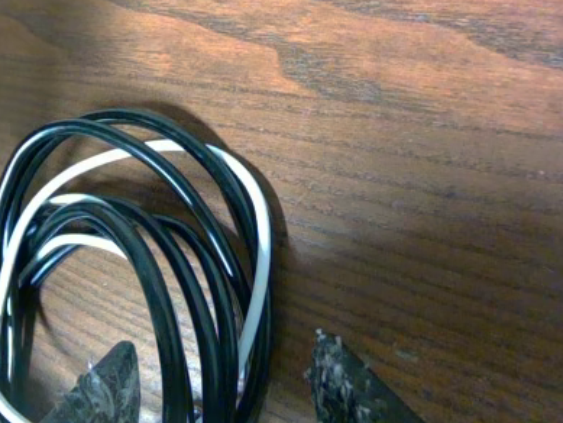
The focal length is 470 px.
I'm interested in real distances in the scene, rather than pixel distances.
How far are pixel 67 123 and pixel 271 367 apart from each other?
8.8cm

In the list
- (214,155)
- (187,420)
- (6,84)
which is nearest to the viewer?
(187,420)

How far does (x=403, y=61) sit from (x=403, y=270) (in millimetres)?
47

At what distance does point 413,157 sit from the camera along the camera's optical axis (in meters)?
0.109

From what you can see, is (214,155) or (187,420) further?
(214,155)

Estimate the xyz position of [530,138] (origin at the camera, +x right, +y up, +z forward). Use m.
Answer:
(0.049, 0.015, 0.102)

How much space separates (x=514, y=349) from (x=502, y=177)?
0.112ft

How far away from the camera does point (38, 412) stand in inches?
5.40

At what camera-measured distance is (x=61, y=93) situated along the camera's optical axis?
150mm

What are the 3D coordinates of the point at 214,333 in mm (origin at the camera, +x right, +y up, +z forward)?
(-16, -28, 107)

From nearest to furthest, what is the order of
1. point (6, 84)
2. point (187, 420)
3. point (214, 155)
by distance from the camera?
point (187, 420) → point (214, 155) → point (6, 84)

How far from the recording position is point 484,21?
10.8cm

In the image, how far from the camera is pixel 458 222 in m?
0.104

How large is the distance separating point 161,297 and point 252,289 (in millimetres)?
24

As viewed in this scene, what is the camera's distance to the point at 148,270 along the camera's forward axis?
105 millimetres

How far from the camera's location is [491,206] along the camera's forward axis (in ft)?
0.337

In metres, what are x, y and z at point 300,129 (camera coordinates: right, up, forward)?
(0.004, 0.020, 0.119)

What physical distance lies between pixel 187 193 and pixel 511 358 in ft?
0.261

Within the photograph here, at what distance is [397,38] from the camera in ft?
0.374

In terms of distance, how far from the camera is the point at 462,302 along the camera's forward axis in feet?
0.335

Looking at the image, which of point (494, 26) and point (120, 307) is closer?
point (494, 26)

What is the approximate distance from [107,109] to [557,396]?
0.130 meters
